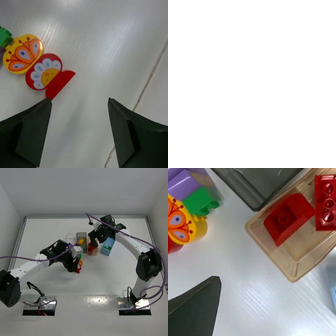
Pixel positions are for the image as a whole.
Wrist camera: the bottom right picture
The camera sees the curved-top block at pixel [287, 218] at a depth of 26.0 cm.
The camera sees the flat studded brick at pixel [329, 201] at a depth of 25.2 cm.
Seen from the camera, the spot at pixel [234, 269] lies at a depth of 32.0 cm.
Relative to the camera, the spot at pixel [291, 239] sits at a depth of 29.3 cm.
The distance between the lens and the spot at pixel [289, 303] is 31.1 cm.
Straight-line distance, the spot at pixel [289, 303] to the spot at pixel [188, 332]: 22.7 cm.
